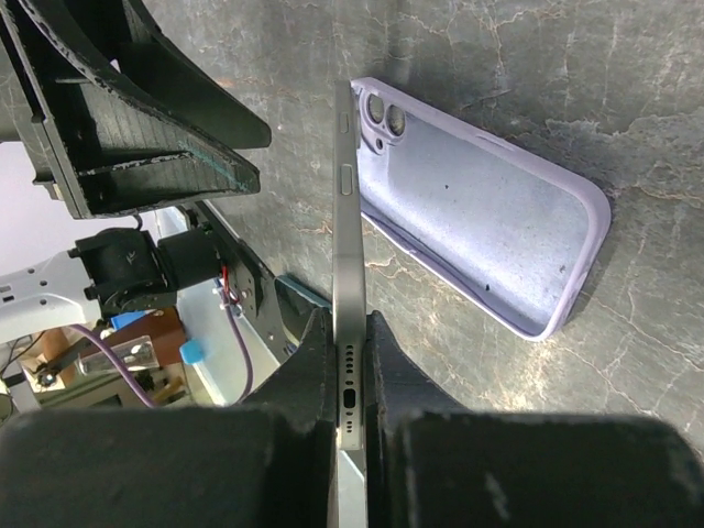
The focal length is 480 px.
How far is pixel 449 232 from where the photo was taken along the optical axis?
240 mm

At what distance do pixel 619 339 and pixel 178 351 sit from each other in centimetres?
93.9

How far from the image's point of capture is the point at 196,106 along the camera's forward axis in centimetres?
27.1

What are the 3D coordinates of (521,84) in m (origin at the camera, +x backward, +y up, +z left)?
(-0.180, 0.069, -0.065)

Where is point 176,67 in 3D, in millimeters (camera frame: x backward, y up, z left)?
(-260, 107, 96)

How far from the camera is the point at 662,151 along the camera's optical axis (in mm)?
147

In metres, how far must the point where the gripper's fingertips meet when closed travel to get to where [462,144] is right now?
0.106

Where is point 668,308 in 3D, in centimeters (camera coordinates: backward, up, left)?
(-16.2, -1.5, -11.0)

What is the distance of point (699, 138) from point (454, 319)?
0.484ft

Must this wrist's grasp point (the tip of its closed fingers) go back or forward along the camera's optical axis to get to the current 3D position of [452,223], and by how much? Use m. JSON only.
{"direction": "forward", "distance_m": 0.086}

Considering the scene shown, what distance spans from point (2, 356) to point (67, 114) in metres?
0.784

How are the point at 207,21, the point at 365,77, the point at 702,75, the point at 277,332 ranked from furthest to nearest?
the point at 277,332 > the point at 207,21 > the point at 365,77 > the point at 702,75

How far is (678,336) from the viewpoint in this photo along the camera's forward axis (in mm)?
163

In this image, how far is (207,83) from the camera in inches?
10.50

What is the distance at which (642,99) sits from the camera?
0.147 meters

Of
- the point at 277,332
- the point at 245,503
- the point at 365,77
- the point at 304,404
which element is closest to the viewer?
the point at 245,503

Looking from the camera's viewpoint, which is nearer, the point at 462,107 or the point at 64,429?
the point at 64,429

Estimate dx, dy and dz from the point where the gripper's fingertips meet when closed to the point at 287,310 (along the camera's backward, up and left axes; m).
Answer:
(-0.290, -0.026, 0.060)

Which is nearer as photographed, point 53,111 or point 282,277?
point 53,111

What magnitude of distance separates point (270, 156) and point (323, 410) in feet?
1.096

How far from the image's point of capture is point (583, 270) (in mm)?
179

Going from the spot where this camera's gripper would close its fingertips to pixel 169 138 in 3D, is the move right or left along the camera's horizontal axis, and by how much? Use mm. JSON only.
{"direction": "left", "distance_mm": 83}

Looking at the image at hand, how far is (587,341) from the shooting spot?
195 millimetres

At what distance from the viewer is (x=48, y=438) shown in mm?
34

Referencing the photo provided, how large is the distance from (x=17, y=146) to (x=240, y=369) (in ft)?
1.441

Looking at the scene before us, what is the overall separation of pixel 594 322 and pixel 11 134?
273 millimetres

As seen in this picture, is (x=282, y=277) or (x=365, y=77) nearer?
(x=365, y=77)
